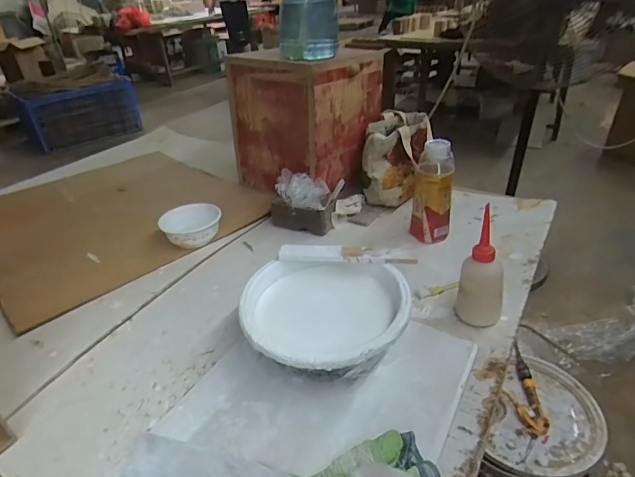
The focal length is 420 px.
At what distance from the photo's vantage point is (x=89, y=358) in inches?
23.22

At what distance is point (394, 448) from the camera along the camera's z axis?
1.372 ft

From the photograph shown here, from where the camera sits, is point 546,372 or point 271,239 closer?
point 271,239

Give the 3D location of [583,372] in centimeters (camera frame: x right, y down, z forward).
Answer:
(79.5, 39.9, 124.6)

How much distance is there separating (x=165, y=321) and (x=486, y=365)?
468 mm

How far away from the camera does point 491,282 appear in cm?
58.1

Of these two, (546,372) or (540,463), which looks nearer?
(540,463)

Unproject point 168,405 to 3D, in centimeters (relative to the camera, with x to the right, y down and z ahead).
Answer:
(-18.8, 21.0, 52.4)

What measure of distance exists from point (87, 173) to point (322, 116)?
73.9 cm

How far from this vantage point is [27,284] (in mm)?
720

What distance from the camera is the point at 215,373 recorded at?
557mm

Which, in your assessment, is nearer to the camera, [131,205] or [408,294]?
[408,294]

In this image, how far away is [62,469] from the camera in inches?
18.31

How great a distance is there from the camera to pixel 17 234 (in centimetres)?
88.8

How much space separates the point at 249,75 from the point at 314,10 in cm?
18.2

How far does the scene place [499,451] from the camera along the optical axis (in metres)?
0.851

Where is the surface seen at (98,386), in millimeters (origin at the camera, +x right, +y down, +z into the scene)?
(-291, 196, 553)

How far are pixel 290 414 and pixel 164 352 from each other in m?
0.216

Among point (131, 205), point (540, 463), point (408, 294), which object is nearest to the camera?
point (408, 294)

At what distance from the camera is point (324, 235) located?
844mm

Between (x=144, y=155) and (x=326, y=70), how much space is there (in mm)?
729

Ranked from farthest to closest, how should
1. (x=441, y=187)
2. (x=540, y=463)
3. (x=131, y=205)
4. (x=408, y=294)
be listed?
(x=131, y=205)
(x=540, y=463)
(x=441, y=187)
(x=408, y=294)

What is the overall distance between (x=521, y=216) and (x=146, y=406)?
2.539 ft
